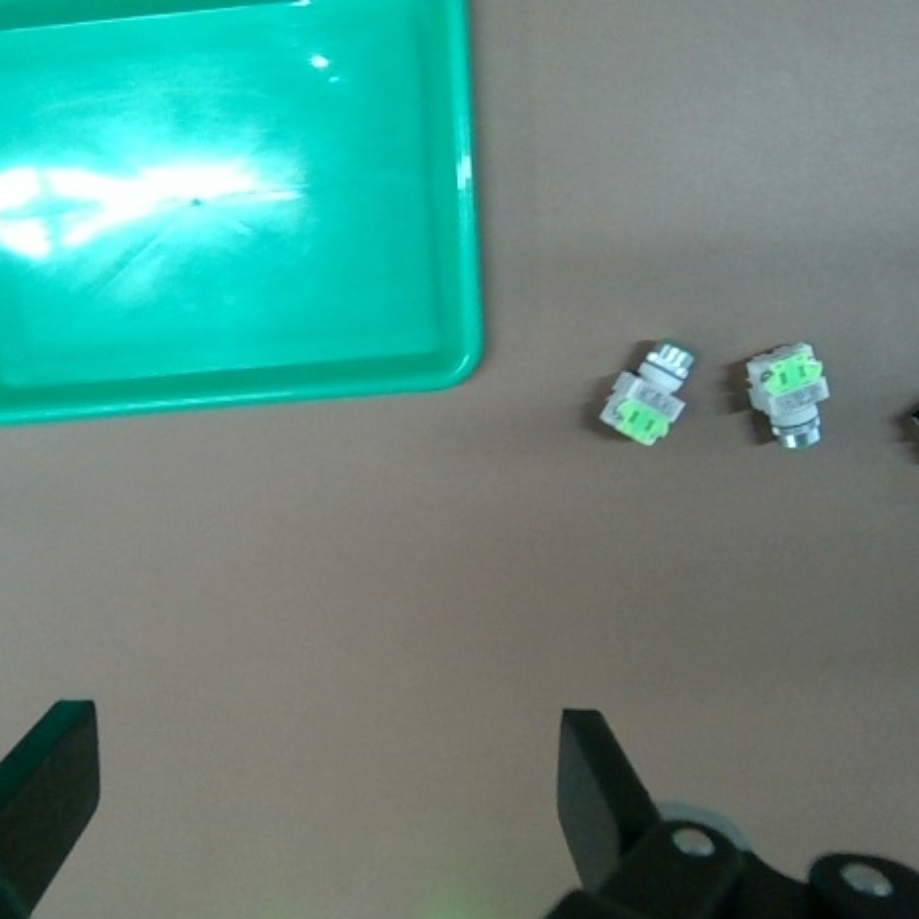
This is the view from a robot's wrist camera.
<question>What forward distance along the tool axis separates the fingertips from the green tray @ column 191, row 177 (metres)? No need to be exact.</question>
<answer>0.34 metres</answer>
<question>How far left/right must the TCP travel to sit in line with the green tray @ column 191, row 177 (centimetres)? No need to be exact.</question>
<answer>11 centimetres left</answer>
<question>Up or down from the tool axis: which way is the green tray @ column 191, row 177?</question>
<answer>up</answer>
